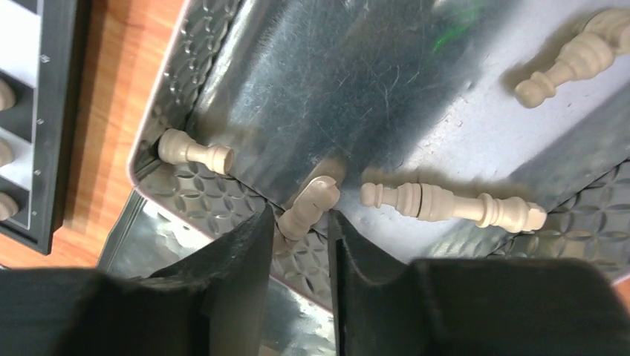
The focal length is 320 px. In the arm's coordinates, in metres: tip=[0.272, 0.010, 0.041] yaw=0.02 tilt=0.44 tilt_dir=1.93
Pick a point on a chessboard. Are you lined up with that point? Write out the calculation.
Chessboard: at (42, 24)
Where the gripper would land: (302, 204)
Gap right in the picture ~ -0.111 m
Gap up in the picture ~ 0.082 m
Picture right, in the arm's axes = (cos(yaw), sin(yaw)) = (cos(0.02), sin(0.02)) = (1.000, 0.020)
Picture up, in the arm's axes = (-sin(yaw), cos(yaw)) = (-0.020, 1.000)
Move = gap right * picture right + gap up * picture up = -0.111 * (1.000, 0.020) + 0.082 * (-0.020, 1.000) = (-0.113, 0.080) m
Target = tip + move = (0.272, 0.010) + (-0.113, 0.080) = (0.159, 0.090) m
Distance to move = sqrt((-0.113)**2 + 0.080**2) = 0.138 m
Lined up (within 0.02 m)? 0.138 >= 0.02, so no
